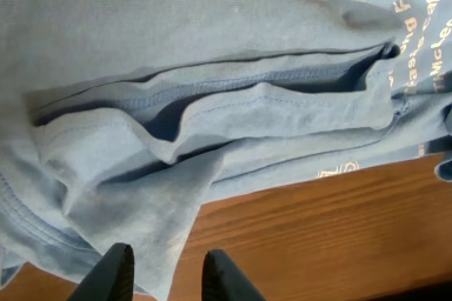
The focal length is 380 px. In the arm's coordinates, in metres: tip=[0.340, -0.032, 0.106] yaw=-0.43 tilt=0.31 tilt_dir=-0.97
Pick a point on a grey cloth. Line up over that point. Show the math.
Grey cloth: at (124, 92)
Where the gripper would land: (113, 85)
Gap right in the picture: about 0.005 m
Gap up in the picture: about -0.003 m
Picture right, in the arm's axes = (cos(yaw), sin(yaw)) = (cos(-0.43), sin(-0.43)) = (0.909, -0.417)
Picture up, in the arm's axes = (-sin(yaw), cos(yaw)) = (0.417, 0.909)
Move = gap right * picture right + gap up * picture up = 0.005 * (0.909, -0.417) + (-0.003) * (0.417, 0.909) = (0.003, -0.005) m
New position = tip + move = (0.340, -0.032) + (0.003, -0.005) = (0.343, -0.037) m
Distance to move = sqrt(0.003^2 + (-0.005)^2) = 0.006 m
Lined up before the move (within 0.02 m)? 0.006 < 0.02, so yes
